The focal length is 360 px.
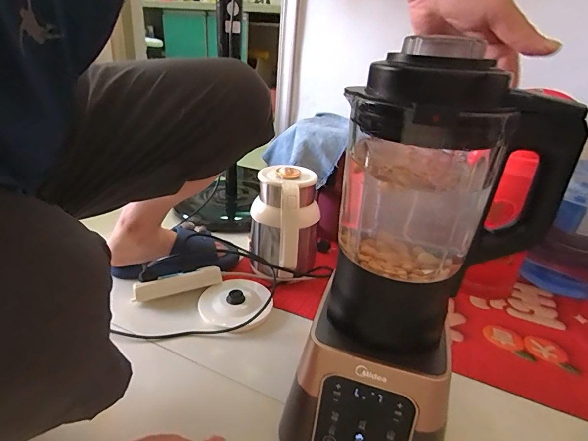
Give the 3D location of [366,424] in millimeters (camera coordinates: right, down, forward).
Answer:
(79, 225, 398)

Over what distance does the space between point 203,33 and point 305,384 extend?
106.40 inches

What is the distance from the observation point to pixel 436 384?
367 mm

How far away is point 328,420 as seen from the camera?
0.409m

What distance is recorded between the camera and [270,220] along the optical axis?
0.761 m

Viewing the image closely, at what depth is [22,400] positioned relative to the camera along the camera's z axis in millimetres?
195

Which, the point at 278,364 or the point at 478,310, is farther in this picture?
the point at 478,310

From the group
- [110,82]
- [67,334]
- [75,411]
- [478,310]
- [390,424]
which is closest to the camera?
[67,334]

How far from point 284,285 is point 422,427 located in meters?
0.429

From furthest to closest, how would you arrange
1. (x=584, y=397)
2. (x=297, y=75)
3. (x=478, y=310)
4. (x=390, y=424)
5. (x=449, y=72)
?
(x=297, y=75) → (x=478, y=310) → (x=584, y=397) → (x=390, y=424) → (x=449, y=72)

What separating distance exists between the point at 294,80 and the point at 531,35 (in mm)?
911

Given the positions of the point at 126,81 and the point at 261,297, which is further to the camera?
the point at 261,297

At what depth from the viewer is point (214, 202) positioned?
1133mm

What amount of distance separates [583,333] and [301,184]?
2.056 feet

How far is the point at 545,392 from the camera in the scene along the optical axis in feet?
1.925

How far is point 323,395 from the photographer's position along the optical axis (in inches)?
16.01

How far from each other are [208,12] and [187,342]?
8.195 feet

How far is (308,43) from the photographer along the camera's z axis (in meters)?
1.120

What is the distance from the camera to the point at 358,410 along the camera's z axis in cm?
39.7

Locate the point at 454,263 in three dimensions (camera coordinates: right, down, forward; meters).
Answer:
(0.163, 0.044, 0.372)

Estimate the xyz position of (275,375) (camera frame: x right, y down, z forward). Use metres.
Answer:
(-0.032, 0.254, 0.589)

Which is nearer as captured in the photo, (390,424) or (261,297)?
(390,424)

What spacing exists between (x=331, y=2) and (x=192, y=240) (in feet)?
2.551
